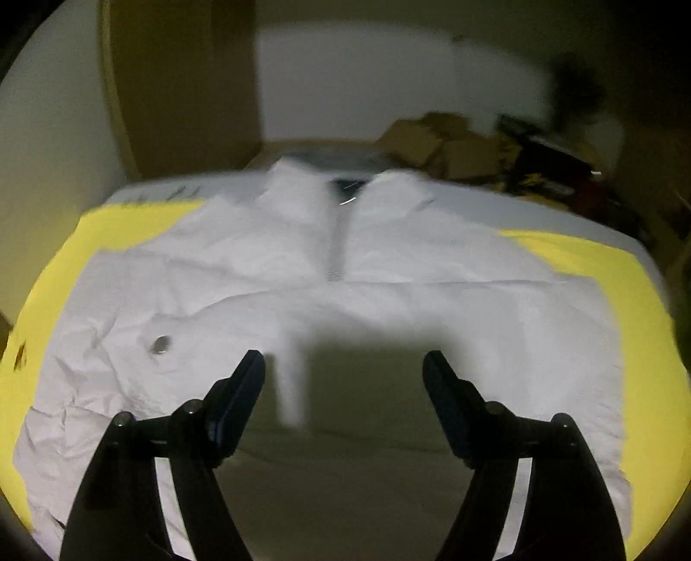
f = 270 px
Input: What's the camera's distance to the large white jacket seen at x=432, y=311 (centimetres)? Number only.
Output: 16.5
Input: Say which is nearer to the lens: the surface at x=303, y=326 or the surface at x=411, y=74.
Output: surface at x=303, y=326
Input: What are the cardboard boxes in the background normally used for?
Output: They are normally used for storing or shipping things.
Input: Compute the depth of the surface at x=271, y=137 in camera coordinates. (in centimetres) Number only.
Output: 146.8
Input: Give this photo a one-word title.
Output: Jacket
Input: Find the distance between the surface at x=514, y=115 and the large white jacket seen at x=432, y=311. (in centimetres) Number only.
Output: 155.4
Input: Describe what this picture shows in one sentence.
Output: A white garment with a zip lies spread out on a yellow and pale surface, with two black gripper fingers in front of it and cardboard boxes in the dim background.
